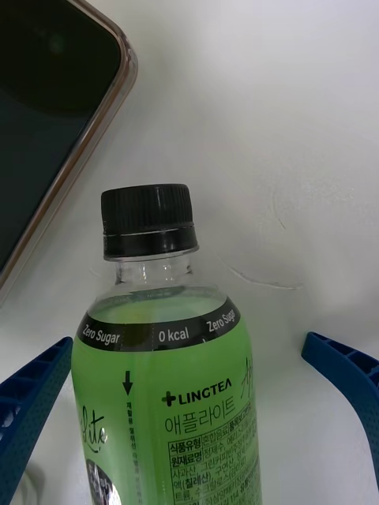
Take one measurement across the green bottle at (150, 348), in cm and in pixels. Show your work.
Actual span ≈ 5.7 cm
Opposite edges: (72, 354), (249, 341)
Apparent span = √((249 − 72)² + (354 − 341)²) = 177 px
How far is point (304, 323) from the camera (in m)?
0.136
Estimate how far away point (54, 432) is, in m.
0.165
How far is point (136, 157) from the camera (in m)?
0.136
